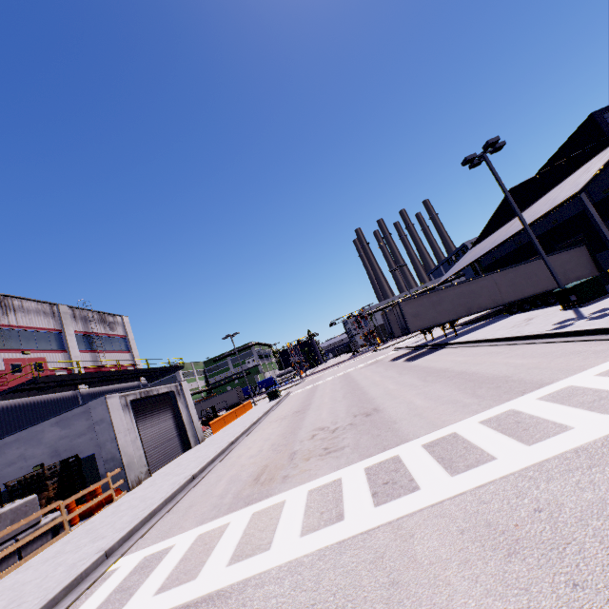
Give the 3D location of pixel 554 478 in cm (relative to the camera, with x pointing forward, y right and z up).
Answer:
(416, 341, -237)

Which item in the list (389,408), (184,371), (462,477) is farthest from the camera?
(184,371)

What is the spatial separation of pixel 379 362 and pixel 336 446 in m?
24.3

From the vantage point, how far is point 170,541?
7402mm

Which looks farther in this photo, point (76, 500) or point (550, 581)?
point (76, 500)

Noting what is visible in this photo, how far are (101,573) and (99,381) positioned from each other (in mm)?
21882

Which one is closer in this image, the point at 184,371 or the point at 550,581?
the point at 550,581

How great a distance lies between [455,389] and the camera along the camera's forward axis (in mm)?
10375

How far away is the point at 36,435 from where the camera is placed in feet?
52.5

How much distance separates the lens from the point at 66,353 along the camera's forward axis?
81.1ft

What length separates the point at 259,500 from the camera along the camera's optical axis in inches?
305

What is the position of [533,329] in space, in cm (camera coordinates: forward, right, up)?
(1375, 1033, -114)

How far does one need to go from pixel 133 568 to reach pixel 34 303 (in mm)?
24990

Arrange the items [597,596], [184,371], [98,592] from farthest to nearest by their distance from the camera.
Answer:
[184,371] → [98,592] → [597,596]

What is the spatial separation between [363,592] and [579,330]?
1120cm

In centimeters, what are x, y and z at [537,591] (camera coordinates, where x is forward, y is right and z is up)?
(279, 213, -263)

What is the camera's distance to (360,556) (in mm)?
4199

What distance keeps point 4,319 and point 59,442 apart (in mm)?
11270

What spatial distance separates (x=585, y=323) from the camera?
11.0 m

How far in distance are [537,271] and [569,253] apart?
293 cm

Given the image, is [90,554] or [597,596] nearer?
[597,596]

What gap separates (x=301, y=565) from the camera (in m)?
4.51

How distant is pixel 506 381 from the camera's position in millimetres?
9047
